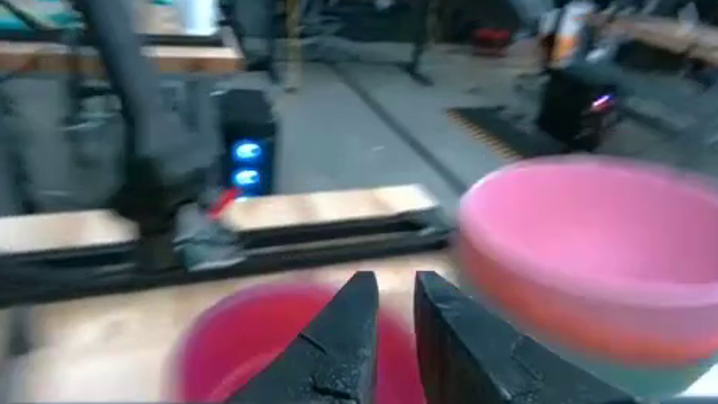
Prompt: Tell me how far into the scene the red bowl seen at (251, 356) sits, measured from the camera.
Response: Relative to the camera, the red bowl seen at (251, 356) sits at a depth of 0.9 feet.

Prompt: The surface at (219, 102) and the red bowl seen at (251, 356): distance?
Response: The real-world distance between the surface at (219, 102) and the red bowl seen at (251, 356) is approximately 7.0 feet.

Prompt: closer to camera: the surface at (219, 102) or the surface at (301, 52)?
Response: In the comparison between the surface at (219, 102) and the surface at (301, 52), the closer to the camera is the surface at (219, 102).

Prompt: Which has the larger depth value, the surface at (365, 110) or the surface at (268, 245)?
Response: For the surface at (365, 110) versus the surface at (268, 245), the deeper object is the surface at (365, 110).

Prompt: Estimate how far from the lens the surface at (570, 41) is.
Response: The range from the camera to the surface at (570, 41) is 12.7 feet.

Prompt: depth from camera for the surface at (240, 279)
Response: The surface at (240, 279) lies at roughly 2.0 feet from the camera.

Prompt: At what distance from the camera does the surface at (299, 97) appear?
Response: The depth of the surface at (299, 97) is 13.3 feet.

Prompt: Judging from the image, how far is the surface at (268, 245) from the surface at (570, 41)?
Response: The estimated distance from the surface at (570, 41) to the surface at (268, 245) is 12.6 feet.

